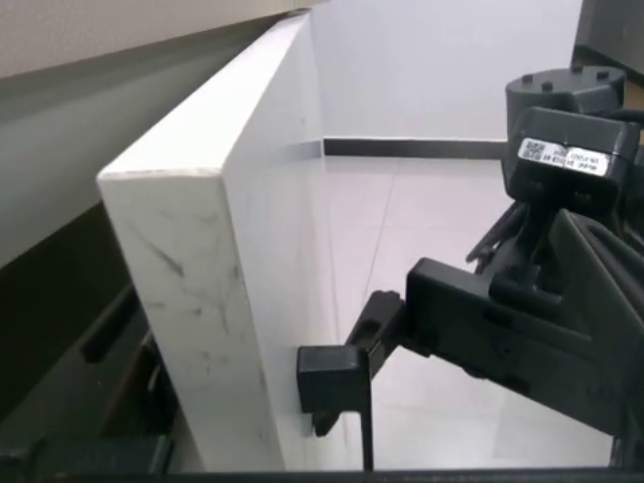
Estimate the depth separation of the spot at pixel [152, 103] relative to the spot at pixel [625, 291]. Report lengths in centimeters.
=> 13.8
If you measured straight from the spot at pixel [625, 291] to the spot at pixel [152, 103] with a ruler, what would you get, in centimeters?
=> 21.9
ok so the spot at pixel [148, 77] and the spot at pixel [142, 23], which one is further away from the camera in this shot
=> spot at pixel [148, 77]
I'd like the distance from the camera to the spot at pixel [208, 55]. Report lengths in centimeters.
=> 28.8
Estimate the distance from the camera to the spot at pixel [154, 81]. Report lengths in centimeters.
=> 22.8
